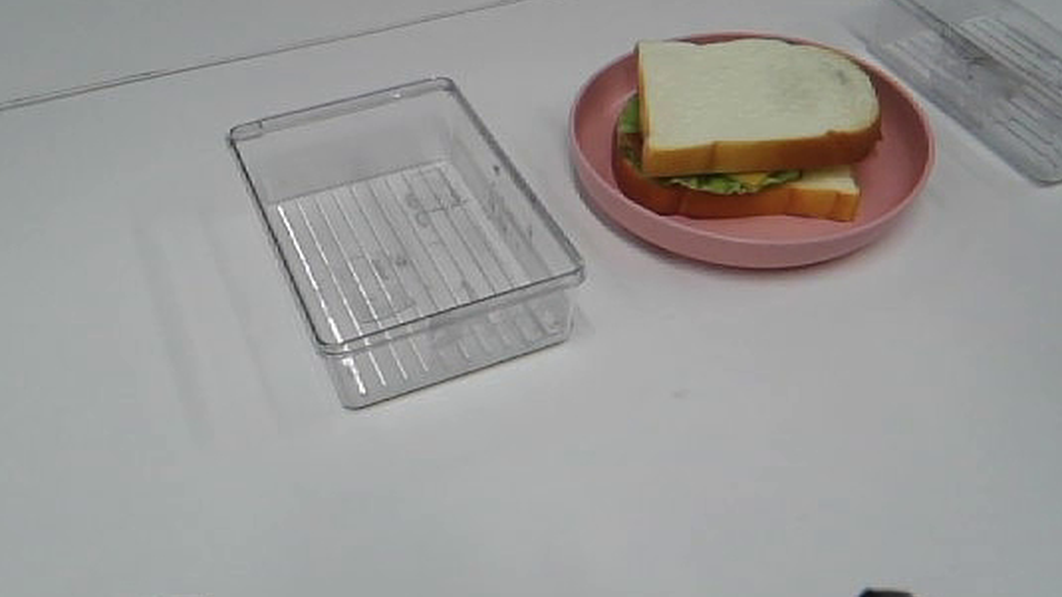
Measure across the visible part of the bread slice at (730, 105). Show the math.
Real size ≈ 13.0 cm
Edge pixels: (641, 109), (875, 100)
Size in pixels = √((875 − 641)² + (109 − 100)²) = 234 px
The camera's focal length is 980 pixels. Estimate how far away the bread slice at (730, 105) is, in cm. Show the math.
Depth = focal length × real size / size in pixels = 980 × 13.0 / 234 = 54.4 cm
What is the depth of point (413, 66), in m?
0.675
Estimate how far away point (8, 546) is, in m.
0.421
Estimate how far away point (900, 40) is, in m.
0.656
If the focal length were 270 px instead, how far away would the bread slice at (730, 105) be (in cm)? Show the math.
Depth = focal length × real size / size in pixels = 270 × 13.0 / 234 = 15.0 cm
